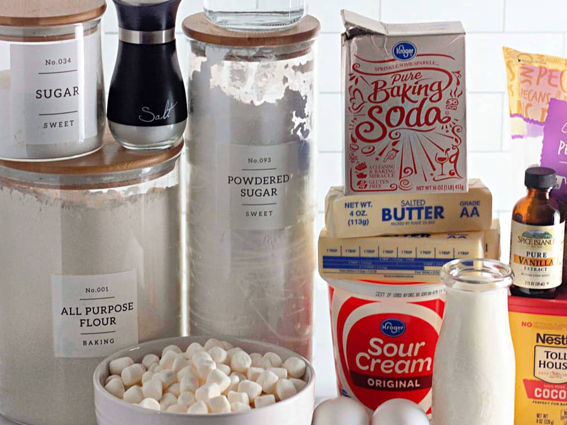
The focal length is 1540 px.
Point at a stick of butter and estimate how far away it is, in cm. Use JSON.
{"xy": [403, 255], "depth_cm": 112.4}
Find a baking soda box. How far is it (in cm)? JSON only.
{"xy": [403, 105], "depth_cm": 111.6}
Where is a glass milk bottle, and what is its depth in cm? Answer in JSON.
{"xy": [473, 363], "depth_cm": 108.8}
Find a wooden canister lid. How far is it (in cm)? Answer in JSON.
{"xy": [93, 160], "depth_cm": 110.3}
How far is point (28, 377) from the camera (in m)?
1.139
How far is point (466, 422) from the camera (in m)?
1.105
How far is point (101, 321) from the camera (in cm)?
111.8
